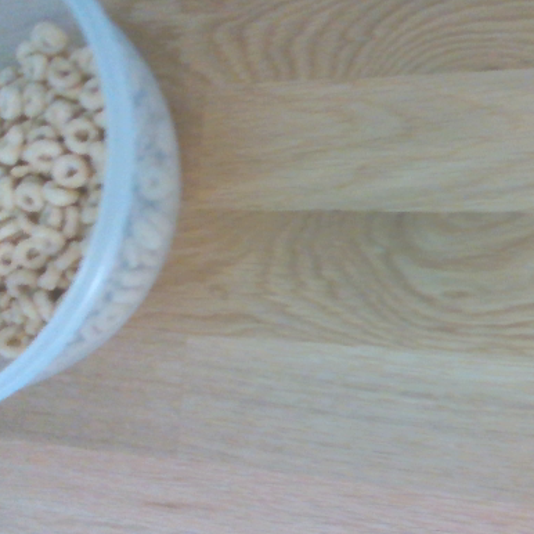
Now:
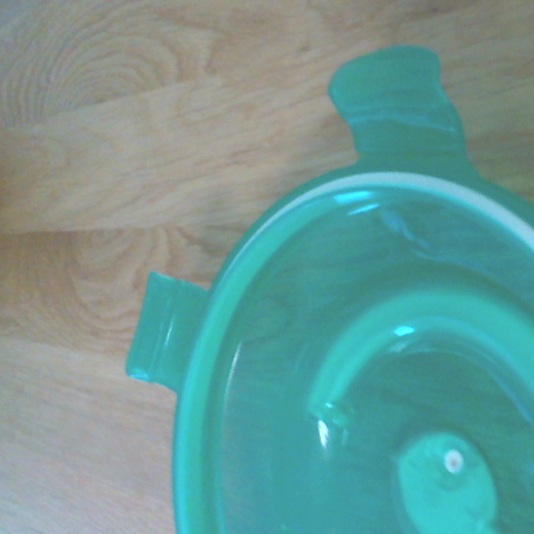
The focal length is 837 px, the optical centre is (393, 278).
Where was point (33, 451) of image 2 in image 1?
[287, 476]
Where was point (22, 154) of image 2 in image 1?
[296, 113]
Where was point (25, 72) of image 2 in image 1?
[311, 18]
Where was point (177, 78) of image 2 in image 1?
out of view
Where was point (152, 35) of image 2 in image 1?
out of view
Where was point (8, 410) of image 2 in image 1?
[226, 425]
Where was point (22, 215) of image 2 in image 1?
[286, 186]
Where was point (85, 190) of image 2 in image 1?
[440, 164]
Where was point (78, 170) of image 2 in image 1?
[427, 141]
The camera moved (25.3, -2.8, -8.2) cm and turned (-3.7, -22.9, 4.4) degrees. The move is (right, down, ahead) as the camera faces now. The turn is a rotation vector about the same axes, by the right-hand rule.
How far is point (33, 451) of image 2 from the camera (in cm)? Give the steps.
Match in image 1: (287, 476)
Lens distortion: small
With the camera's turn undone = (287, 476) rotated by (3.7, 22.9, -4.4) degrees = (641, 419)
Disparity in x = 641 − 33 = 608 px
Pixels from centre = 641 − 393 = 248 px
Depth = (focal length × move right − pixels from centre × move ahead) ÷ disparity = (837 × 25.3 − 248 × (-8.2)) ÷ 608 = (21176.1 − (-2033.6)) ÷ 608 = 23209.7 ÷ 608 = 38.2 cm
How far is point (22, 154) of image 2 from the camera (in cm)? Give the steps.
Match in image 1: (296, 113)
Lens distortion: small
With the camera's turn undone = (296, 113) rotated by (3.7, 22.9, -4.4) degrees = (623, 44)
Disparity in x = 623 − 22 = 601 px
Pixels from centre = 623 − 393 = 230 px
Depth = (focal length × move right − pixels from centre × move ahead) ÷ disparity = (837 × 25.3 − 230 × (-8.2)) ÷ 601 = (21176.1 − (-1886)) ÷ 601 = 23062.1 ÷ 601 = 38.4 cm
